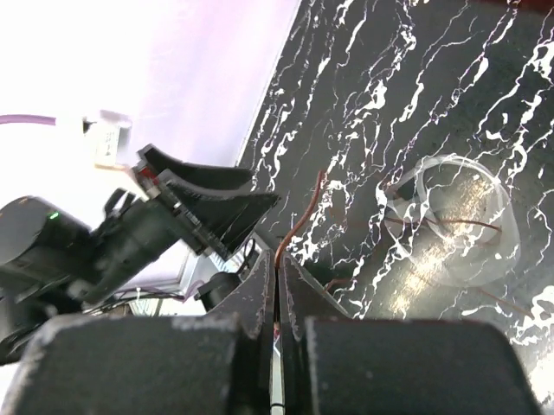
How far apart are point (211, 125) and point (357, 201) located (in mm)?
358

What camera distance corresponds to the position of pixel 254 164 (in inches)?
26.50

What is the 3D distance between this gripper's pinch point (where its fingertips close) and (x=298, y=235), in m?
0.44

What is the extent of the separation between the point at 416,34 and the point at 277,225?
1.195ft

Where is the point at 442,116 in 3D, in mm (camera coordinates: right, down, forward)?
(198, -116, 410)

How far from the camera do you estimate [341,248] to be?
0.52m

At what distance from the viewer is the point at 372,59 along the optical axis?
0.48 meters

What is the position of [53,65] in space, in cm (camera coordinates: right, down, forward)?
(-33.1, -21.3, 48.8)

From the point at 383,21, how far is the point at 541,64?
8.34 inches

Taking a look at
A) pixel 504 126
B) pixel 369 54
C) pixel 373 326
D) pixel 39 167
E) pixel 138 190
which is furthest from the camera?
pixel 39 167

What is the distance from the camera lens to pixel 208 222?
308mm

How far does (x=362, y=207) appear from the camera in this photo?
0.49 metres

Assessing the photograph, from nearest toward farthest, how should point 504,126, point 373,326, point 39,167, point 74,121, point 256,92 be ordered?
point 373,326, point 74,121, point 504,126, point 39,167, point 256,92

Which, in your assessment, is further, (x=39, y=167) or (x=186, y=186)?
(x=39, y=167)

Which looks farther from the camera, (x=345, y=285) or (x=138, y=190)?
(x=345, y=285)

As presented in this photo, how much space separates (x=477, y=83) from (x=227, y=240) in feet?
1.08

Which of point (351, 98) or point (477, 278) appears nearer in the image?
point (477, 278)

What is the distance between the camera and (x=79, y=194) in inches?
24.46

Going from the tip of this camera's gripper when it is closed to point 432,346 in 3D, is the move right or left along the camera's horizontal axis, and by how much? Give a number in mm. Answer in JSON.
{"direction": "right", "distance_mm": 16}

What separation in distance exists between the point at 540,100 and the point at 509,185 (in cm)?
8.9

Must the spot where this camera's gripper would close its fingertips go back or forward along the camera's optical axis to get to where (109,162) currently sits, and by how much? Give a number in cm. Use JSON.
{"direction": "forward", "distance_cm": 12.0}

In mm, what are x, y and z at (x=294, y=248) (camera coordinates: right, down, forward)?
(25, 65, 589)

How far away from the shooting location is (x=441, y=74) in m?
0.41

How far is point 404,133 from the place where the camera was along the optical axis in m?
0.45

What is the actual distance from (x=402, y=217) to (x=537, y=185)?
0.495 ft

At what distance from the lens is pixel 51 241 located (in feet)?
0.83

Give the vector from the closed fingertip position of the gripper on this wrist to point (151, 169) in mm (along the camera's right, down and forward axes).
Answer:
(-115, -57, 159)
